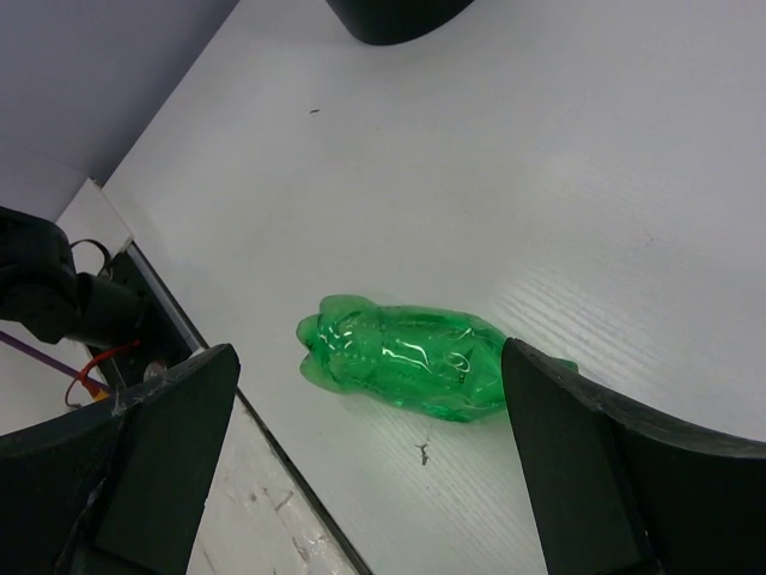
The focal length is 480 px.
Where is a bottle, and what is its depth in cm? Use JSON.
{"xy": [426, 359], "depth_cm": 25.6}
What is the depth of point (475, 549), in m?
0.253
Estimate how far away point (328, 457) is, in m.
0.318
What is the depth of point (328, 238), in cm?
38.9
